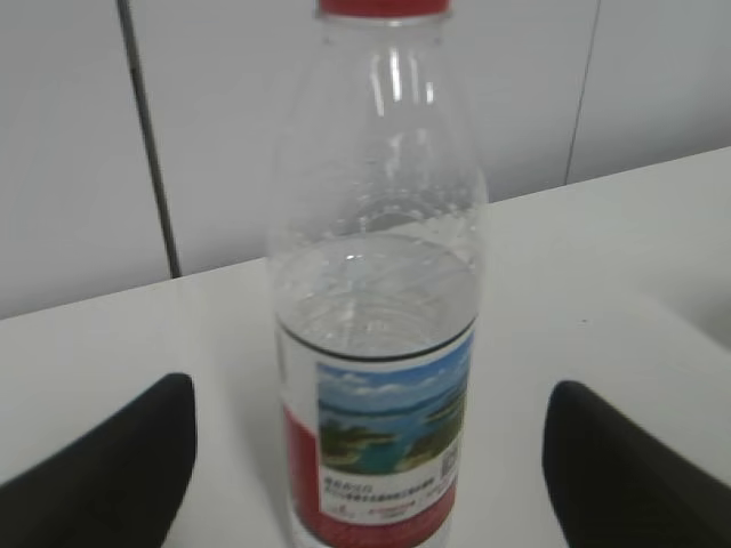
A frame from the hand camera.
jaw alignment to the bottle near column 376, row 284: 0.0 cm right / 1.3 cm up
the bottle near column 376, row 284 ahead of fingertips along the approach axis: 3.3 cm
